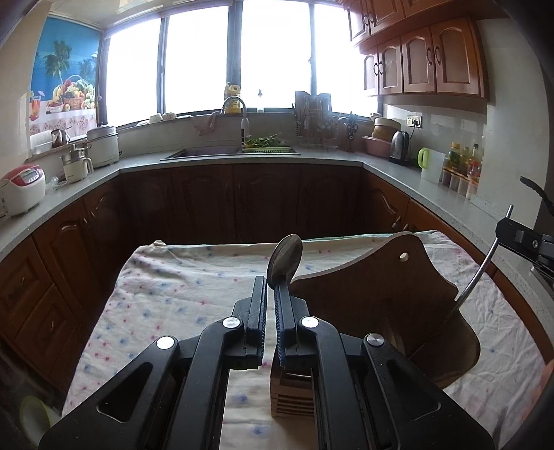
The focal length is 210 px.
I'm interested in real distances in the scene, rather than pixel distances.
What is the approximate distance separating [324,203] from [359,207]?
208 millimetres

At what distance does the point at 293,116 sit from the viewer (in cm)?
140.6

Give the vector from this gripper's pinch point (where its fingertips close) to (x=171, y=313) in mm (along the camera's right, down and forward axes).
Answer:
(-135, 89, 136)

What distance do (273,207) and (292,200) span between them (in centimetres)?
11.0

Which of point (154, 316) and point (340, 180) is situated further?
point (340, 180)

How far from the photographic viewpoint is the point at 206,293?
1.009ft

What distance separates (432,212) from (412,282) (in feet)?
2.081

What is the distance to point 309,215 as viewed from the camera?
120.6 centimetres

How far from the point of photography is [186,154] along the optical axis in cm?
137.1

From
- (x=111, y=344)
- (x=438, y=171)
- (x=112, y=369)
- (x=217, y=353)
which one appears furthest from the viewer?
(x=438, y=171)

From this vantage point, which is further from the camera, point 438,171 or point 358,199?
point 358,199

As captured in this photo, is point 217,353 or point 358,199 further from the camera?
point 358,199

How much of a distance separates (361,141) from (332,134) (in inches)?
10.13

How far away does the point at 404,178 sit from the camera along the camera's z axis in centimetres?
79.9

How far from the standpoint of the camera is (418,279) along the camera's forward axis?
0.116m

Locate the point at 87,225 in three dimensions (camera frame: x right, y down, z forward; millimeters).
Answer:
(-876, -9, 771)

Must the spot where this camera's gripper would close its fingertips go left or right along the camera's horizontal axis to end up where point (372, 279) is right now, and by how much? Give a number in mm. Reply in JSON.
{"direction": "right", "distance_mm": 69}

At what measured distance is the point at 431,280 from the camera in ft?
0.372

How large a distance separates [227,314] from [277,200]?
3.062ft

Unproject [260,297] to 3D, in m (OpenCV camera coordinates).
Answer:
(-0.003, 0.034, 0.099)

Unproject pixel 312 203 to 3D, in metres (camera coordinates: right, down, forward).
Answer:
(0.254, -0.133, 1.172)

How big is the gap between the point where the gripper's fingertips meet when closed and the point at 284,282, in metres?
0.024

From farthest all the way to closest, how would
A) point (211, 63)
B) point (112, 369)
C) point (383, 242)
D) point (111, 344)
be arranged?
point (211, 63), point (111, 344), point (112, 369), point (383, 242)

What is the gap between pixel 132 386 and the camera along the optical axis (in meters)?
0.044

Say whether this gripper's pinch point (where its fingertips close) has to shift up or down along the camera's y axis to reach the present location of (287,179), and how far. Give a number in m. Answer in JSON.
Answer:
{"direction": "up", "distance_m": 0.288}

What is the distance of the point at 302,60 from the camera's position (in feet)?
4.485

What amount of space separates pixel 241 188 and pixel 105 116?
1.688 m
